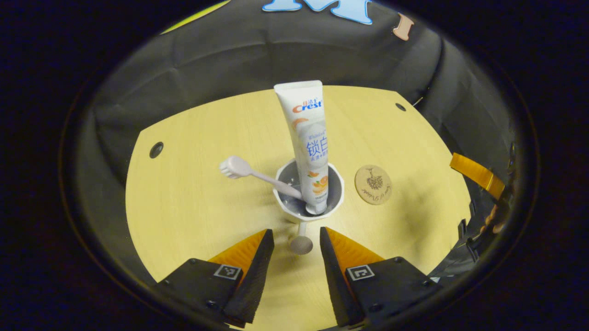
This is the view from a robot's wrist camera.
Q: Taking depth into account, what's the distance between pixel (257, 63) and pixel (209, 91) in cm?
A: About 20.5 cm.
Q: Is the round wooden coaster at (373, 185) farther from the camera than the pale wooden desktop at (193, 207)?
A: Yes.
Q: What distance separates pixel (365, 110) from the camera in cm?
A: The depth is 42.1 cm.
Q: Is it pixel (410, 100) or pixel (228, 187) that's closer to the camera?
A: It's pixel (228, 187).
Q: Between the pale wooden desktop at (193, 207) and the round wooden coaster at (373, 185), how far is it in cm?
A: Straight line: 37.3 cm.
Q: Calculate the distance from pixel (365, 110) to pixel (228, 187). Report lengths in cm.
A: roughly 47.6 cm
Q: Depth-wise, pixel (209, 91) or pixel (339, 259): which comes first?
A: pixel (339, 259)
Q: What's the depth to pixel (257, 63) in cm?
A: About 36.0 cm from the camera.
